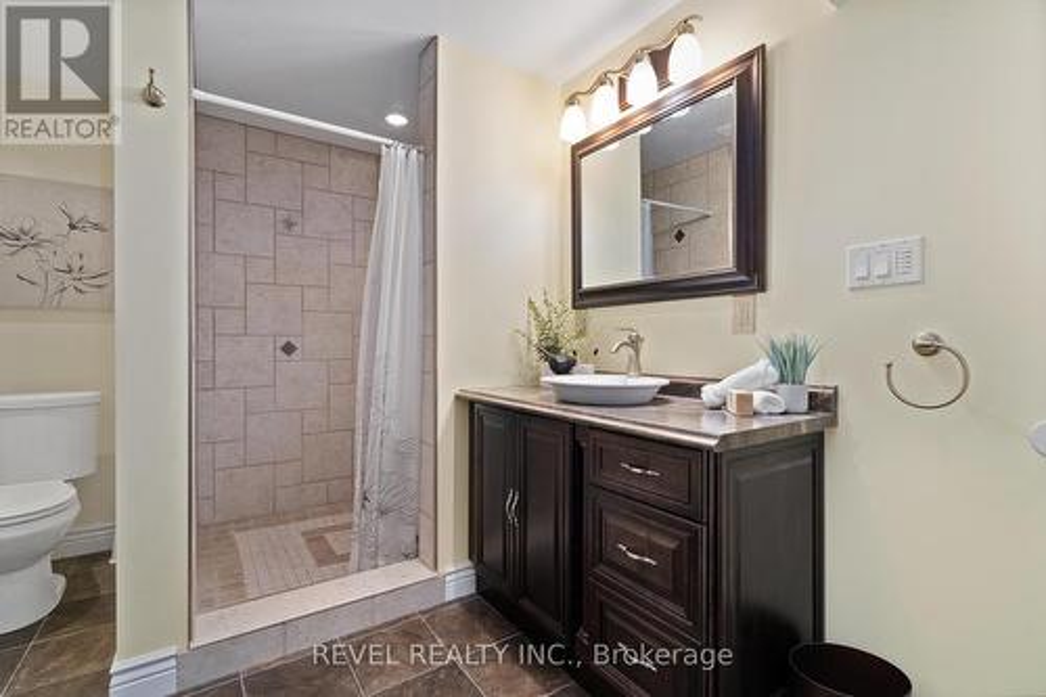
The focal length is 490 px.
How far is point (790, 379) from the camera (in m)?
1.378
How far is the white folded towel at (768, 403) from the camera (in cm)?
134.2
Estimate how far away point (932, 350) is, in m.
1.167
